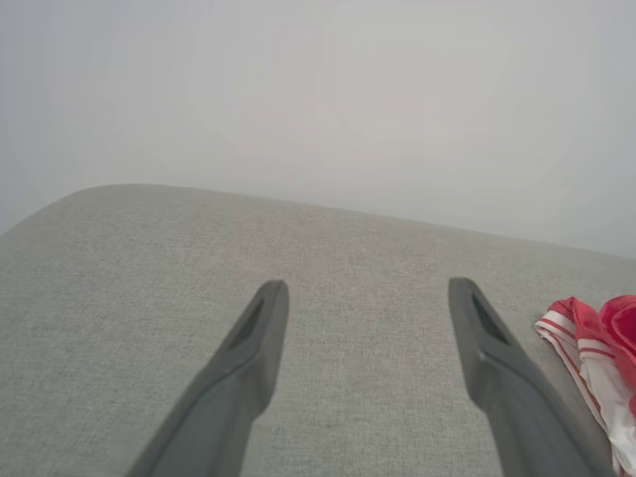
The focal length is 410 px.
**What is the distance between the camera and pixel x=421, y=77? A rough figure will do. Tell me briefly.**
I'd estimate 569 millimeters.

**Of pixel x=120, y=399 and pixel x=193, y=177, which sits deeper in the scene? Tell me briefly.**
Looks like pixel x=193, y=177.

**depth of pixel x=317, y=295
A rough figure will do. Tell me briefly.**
That's 324 millimeters.

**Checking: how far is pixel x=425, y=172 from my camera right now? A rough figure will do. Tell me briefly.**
643 millimeters or so.

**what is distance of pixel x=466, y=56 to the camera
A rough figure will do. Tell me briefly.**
That's 547 millimeters.

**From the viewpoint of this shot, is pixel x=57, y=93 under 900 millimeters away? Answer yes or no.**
yes

